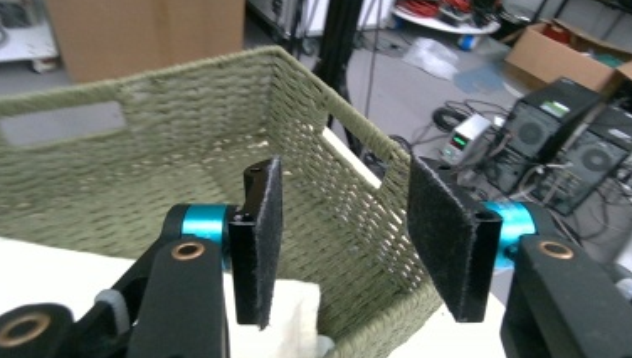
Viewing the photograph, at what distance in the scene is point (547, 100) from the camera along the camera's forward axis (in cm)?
129.9

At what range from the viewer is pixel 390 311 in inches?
6.73

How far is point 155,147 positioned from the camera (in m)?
0.335

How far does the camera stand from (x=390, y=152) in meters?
0.265

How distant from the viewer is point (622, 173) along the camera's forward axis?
1.634 meters

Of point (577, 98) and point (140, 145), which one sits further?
point (577, 98)

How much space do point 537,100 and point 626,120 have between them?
0.355 metres

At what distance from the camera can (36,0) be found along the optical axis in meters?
1.422

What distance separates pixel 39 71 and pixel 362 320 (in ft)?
5.384

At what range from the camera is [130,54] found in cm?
139.9

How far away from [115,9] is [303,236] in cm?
134.0

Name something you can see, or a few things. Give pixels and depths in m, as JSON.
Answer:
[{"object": "towel", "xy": [289, 318], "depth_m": 0.237}, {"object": "basket", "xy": [121, 167], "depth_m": 0.329}]

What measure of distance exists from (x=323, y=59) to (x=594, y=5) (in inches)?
83.42

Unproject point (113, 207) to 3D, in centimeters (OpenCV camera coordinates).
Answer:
(-17.7, 2.5, 31.6)

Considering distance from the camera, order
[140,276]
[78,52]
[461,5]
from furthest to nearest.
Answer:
[461,5], [78,52], [140,276]

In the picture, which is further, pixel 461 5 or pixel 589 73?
pixel 461 5

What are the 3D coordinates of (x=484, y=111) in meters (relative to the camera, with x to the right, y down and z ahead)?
(0.891, -0.355, 1.935)

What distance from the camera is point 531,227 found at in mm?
78
